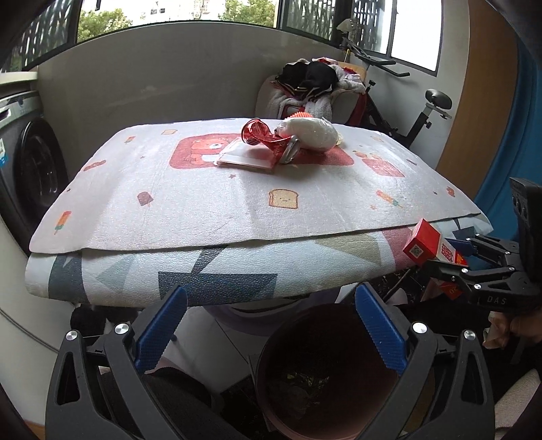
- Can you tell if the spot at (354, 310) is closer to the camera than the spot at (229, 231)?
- Nope
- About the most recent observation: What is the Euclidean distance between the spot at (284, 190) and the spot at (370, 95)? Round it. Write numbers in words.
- One hundred seventy-seven centimetres
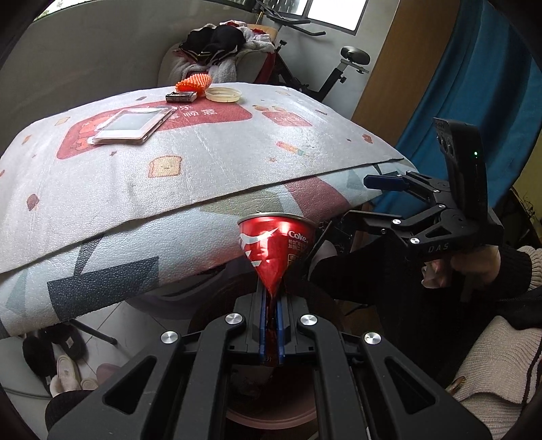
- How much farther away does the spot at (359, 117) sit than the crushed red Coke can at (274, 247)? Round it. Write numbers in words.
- Eighty-three centimetres
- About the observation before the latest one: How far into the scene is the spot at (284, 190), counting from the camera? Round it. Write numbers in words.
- Thirty centimetres
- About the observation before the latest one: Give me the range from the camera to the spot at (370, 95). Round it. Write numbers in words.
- One hundred forty-one centimetres
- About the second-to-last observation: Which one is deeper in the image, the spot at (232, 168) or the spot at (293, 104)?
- The spot at (293, 104)
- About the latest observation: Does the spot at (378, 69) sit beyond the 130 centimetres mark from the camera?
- Nope
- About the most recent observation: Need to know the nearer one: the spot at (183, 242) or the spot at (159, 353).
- The spot at (159, 353)
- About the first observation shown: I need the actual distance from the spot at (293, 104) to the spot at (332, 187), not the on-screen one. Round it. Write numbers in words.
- One hundred centimetres
